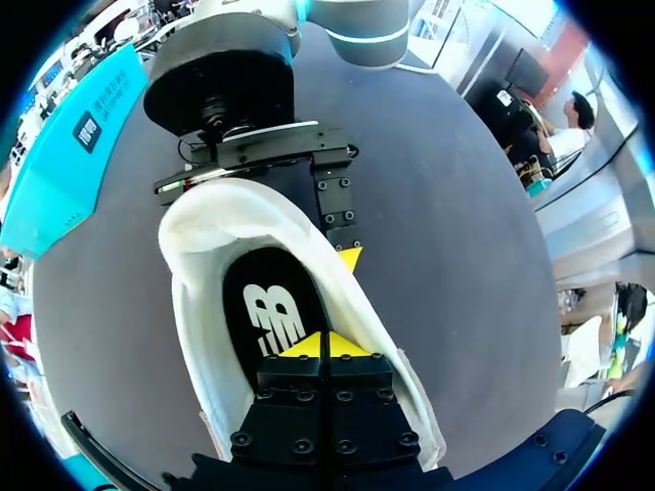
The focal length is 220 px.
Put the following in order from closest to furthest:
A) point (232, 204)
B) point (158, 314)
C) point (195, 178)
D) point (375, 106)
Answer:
point (232, 204) < point (195, 178) < point (158, 314) < point (375, 106)

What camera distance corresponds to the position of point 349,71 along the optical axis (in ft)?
0.87

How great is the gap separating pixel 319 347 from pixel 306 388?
27mm

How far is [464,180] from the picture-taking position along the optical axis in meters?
0.22

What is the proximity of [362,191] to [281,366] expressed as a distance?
16.4cm

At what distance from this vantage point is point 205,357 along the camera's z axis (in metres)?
0.08

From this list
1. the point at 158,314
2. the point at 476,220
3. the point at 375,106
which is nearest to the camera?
the point at 158,314

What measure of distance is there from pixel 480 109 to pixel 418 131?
1.81 metres

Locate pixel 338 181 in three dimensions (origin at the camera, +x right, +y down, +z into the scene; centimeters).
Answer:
(0.7, -4.1, 12.4)

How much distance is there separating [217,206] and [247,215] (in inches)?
0.41

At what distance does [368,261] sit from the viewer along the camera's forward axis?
177mm

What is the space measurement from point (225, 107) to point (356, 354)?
12.9 cm

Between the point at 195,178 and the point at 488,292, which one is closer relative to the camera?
the point at 195,178

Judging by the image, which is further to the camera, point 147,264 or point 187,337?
point 147,264

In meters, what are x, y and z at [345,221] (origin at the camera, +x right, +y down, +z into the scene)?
(0.011, -0.017, 0.127)

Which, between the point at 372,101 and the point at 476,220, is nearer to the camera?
the point at 476,220

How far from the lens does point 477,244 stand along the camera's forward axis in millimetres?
194

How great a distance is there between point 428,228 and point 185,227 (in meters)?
0.20

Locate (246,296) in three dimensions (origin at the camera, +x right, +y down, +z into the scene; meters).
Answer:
(-0.047, 0.027, 0.119)

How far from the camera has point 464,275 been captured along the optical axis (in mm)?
182

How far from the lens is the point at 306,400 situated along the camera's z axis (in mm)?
63

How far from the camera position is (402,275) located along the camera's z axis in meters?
0.18

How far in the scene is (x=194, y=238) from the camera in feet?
0.21
